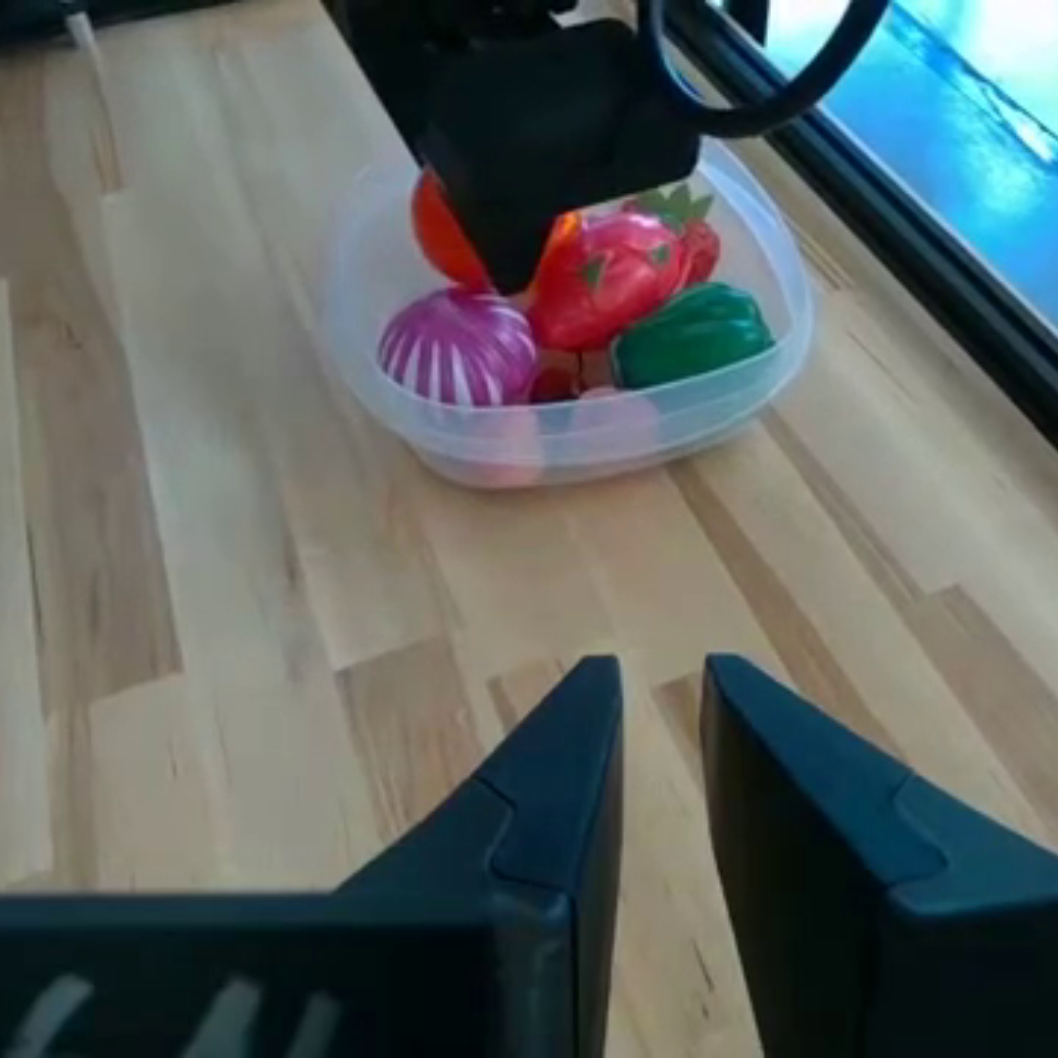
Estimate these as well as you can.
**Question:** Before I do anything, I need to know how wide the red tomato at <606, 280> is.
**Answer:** Edge to edge, the red tomato at <606, 280> spans 3.7 cm.

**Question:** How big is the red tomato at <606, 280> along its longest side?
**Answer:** The object referred to as the red tomato at <606, 280> is roughly 6.3 cm long.

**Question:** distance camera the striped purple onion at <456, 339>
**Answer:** The distance from the camera to the striped purple onion at <456, 339> is 34.0 cm.

